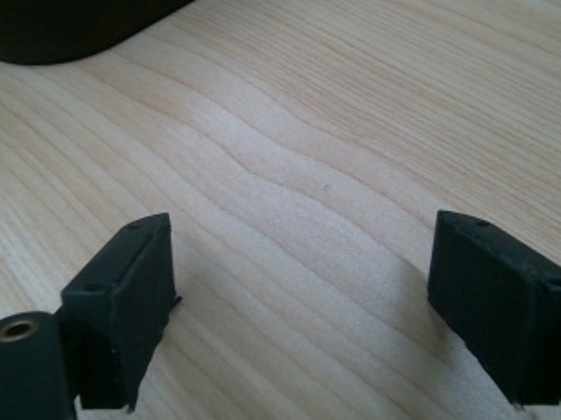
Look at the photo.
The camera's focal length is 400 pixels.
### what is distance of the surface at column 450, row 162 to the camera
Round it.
About 13cm

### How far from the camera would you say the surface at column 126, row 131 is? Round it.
About 13cm

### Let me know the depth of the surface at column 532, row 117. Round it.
About 14cm

